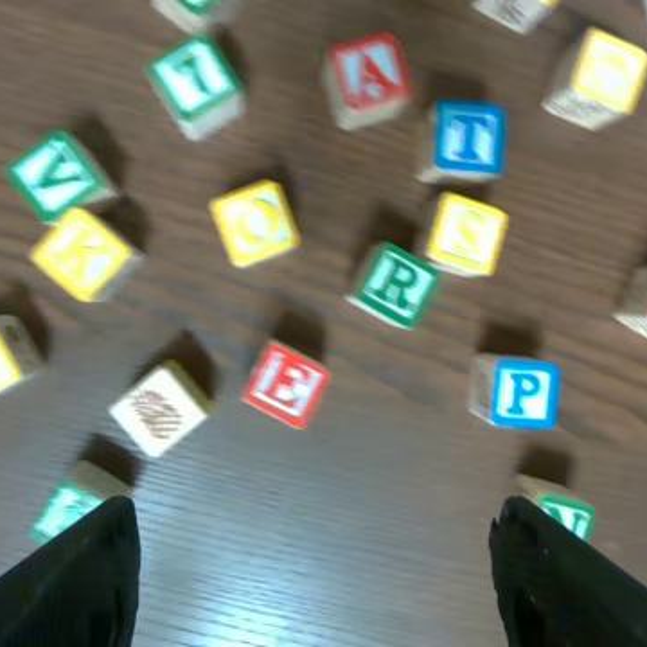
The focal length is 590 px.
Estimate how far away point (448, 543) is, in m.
0.300
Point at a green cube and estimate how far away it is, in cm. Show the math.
Pixel: (398, 284)
Edges: (363, 269), (428, 303)
Span in pixels = sqrt((428 - 363)^2 + (303 - 269)^2) = 73 px
Physical span: about 3.3 cm
Distance = focal length * physical span / span in pixels = 590 * 3.3 / 73 = 26.7 cm
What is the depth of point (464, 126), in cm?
26.0
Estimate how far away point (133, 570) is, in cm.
9.4
